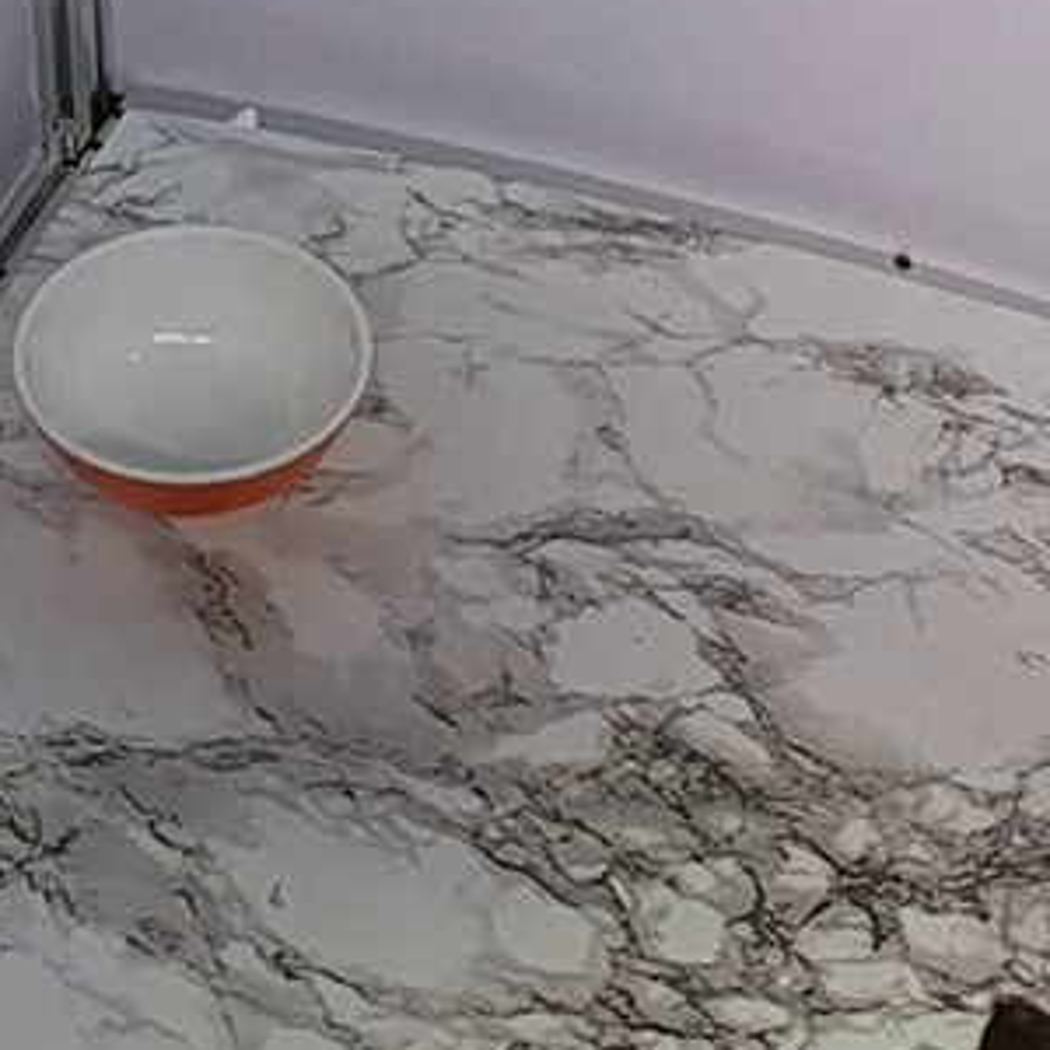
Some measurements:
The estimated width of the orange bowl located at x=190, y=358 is 0.116 metres.
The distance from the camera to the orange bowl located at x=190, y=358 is 0.414 metres.
